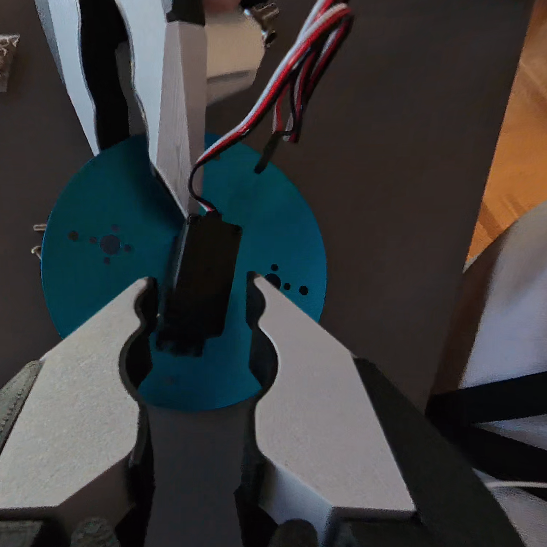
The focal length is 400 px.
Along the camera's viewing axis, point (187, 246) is 13.9 centimetres out.
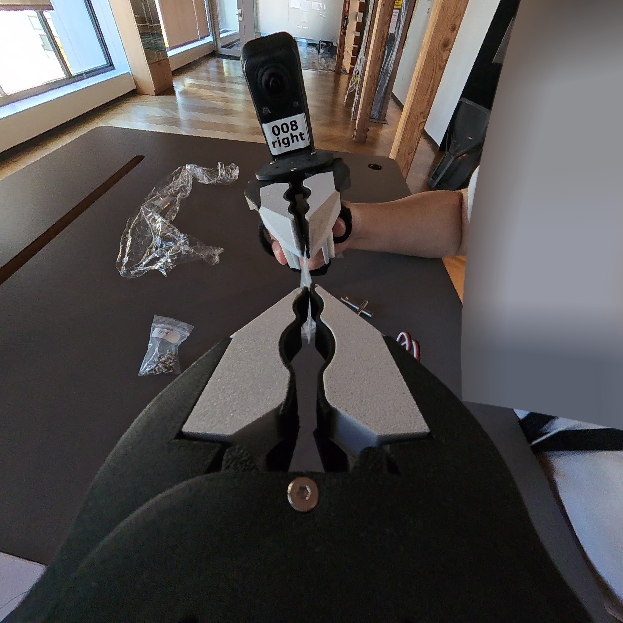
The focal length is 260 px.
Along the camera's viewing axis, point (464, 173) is 238.3 centimetres out.
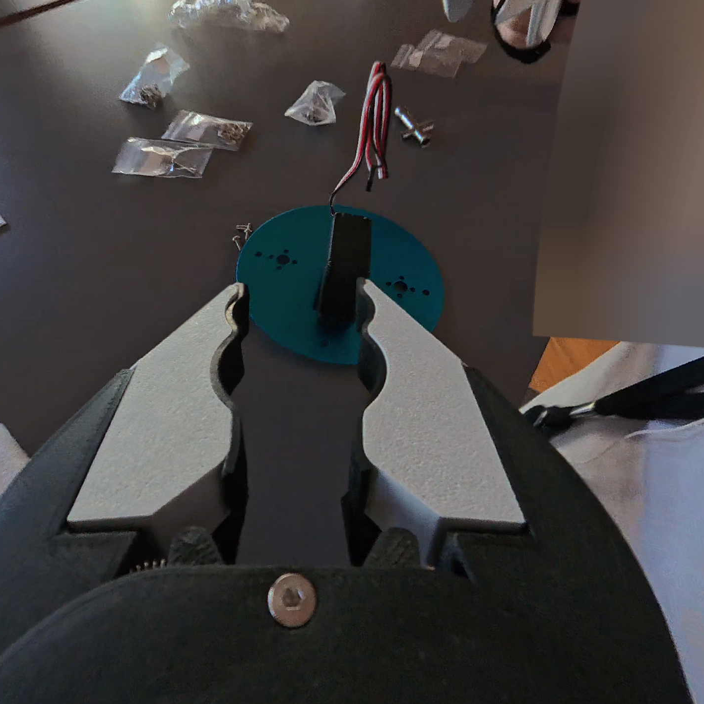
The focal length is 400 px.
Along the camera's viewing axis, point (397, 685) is 4.7 centimetres out.
